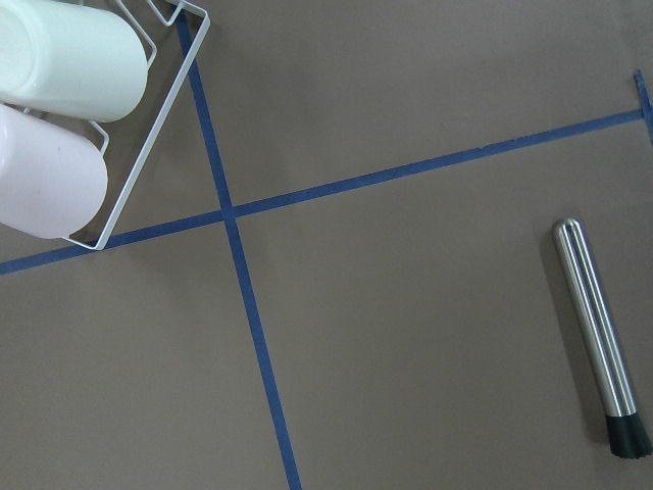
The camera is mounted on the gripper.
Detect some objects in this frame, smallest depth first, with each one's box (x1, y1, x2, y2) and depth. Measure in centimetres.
- white cup: [0, 0, 148, 121], 26.9 cm
- white cup: [0, 104, 107, 238], 27.6 cm
- silver metal muddler: [553, 218, 652, 458], 40.2 cm

